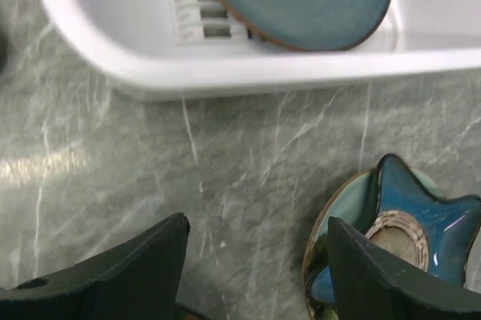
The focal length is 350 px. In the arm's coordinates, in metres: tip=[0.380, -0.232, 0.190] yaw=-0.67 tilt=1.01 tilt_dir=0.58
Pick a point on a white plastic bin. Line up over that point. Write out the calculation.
White plastic bin: at (148, 25)
Going straight down, the gripper lands at: (177, 210)
Offset right in the image: about -0.032 m
Offset up in the image: about 0.145 m
Image right, in the arm's axes = (cos(yaw), sin(yaw)) = (cos(-0.67), sin(-0.67)) = (0.784, -0.621)
Image up, in the arm's axes = (-sin(yaw), cos(yaw)) = (0.621, 0.784)
Move = offset right * image right + offset up * image up = -0.032 * (0.784, -0.621) + 0.145 * (0.621, 0.784) = (0.065, 0.134) m
Goal = tip + move = (0.380, -0.232) + (0.065, 0.134) = (0.445, -0.098) m
Length of the move = sqrt(0.065^2 + 0.134^2) = 0.149 m
Lined up before the move (within 0.02 m)? 0.149 >= 0.02, so no
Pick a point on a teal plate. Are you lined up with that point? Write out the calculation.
Teal plate: at (303, 7)
Going straight down, the gripper lands at: (177, 210)
Offset right in the image: about 0.097 m
Offset up in the image: about 0.182 m
Image right, in the arm's axes = (cos(yaw), sin(yaw)) = (cos(-0.67), sin(-0.67)) = (0.784, -0.621)
Image up, in the arm's axes = (-sin(yaw), cos(yaw)) = (0.621, 0.784)
Move = offset right * image right + offset up * image up = 0.097 * (0.784, -0.621) + 0.182 * (0.621, 0.784) = (0.189, 0.082) m
Goal = tip + move = (0.380, -0.232) + (0.189, 0.082) = (0.569, -0.150) m
Length of the move = sqrt(0.189^2 + 0.082^2) = 0.206 m
Lined up (within 0.02 m)? 0.206 >= 0.02, so no
